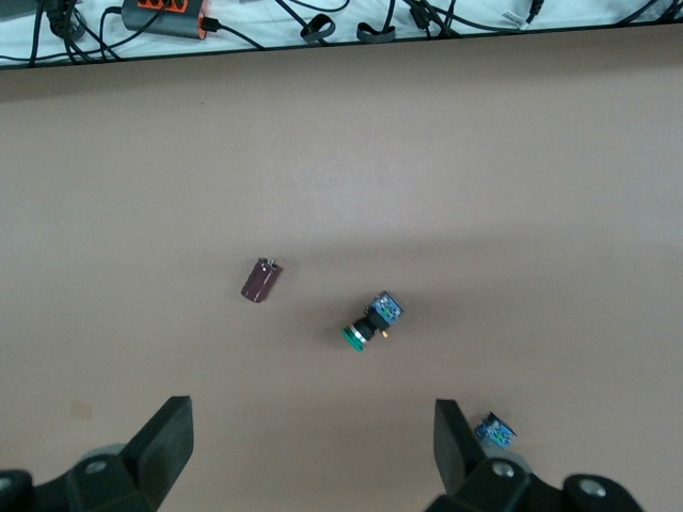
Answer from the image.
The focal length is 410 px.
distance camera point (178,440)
13.8 centimeters
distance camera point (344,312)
54.0 centimeters
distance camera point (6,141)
53.3 centimeters
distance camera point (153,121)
52.4 centimeters
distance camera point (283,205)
52.9 centimeters
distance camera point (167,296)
54.6 centimeters
